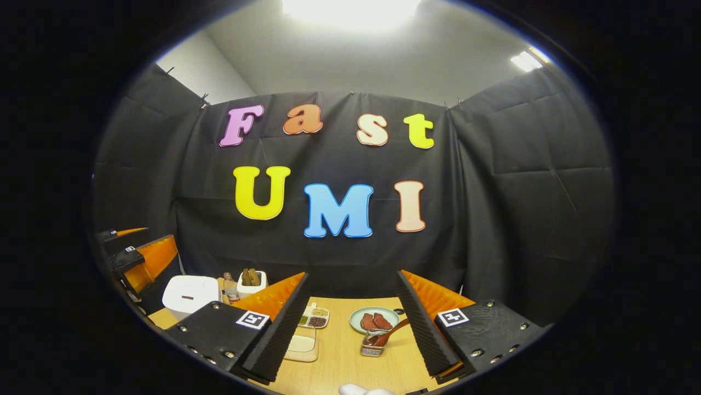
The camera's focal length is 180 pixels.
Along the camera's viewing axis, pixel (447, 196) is 36.5 inches out.
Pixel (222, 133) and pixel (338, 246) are 41.9 inches apart.
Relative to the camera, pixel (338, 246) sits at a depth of 33.5 inches.
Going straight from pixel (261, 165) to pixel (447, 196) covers 42.3 inches.
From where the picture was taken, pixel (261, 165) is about 33.7 inches away.
